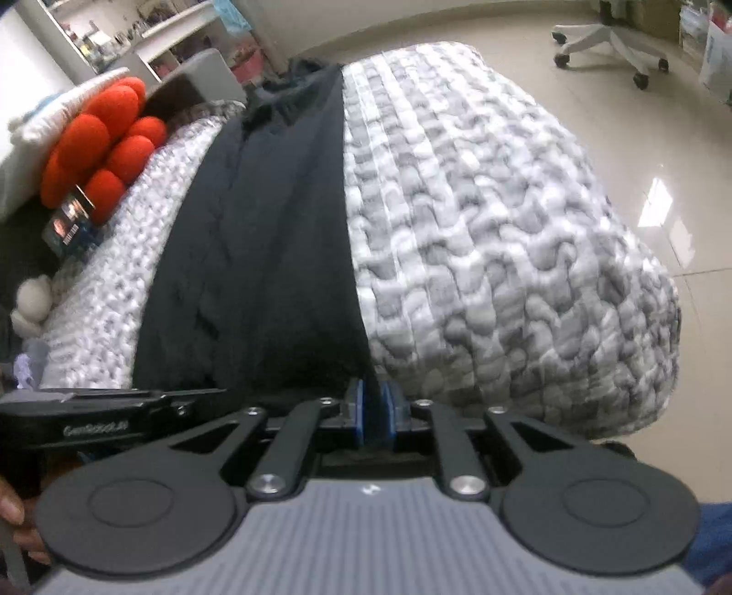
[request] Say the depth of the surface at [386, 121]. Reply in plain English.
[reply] The surface at [386, 121] sits 30.2 cm from the camera.
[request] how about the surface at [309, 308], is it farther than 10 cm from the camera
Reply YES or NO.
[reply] YES
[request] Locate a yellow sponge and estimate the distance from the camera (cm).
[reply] I can't tell, because I don't see any yellow sponge.
